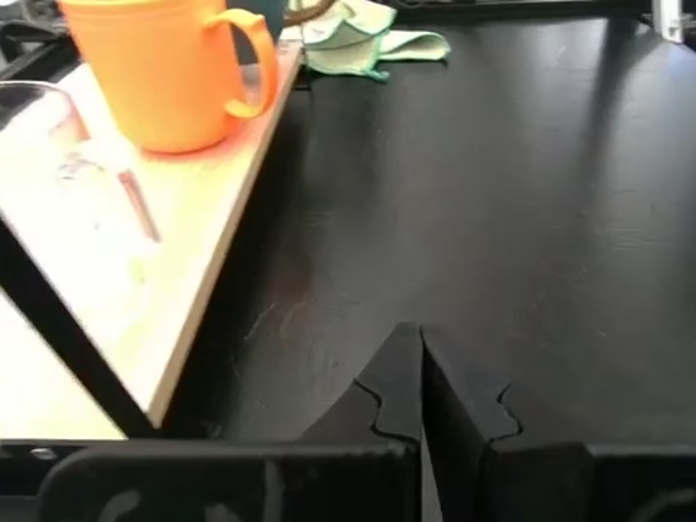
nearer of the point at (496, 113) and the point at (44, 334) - The point at (44, 334).
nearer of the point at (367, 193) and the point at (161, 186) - The point at (161, 186).
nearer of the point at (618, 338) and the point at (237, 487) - The point at (237, 487).
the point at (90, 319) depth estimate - 19.8cm.
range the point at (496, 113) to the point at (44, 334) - 38.0cm.
